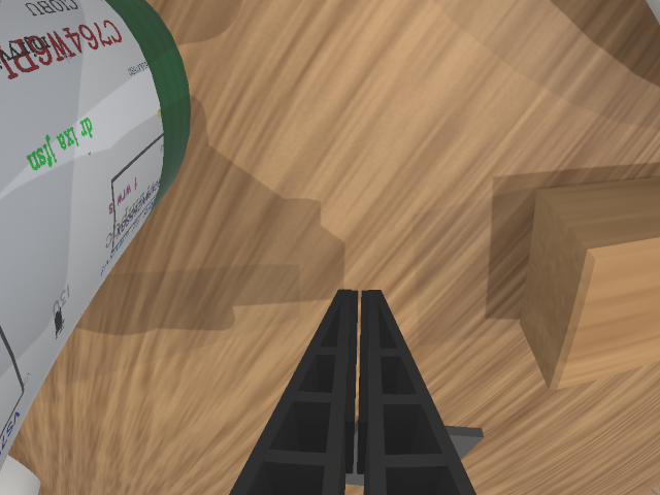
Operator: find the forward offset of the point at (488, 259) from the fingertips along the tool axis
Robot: around 2 cm
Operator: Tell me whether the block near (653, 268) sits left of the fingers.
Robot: nope
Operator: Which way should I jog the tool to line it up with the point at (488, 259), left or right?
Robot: right
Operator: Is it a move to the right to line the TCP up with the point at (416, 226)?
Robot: yep
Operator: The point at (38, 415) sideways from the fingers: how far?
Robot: 15 cm left
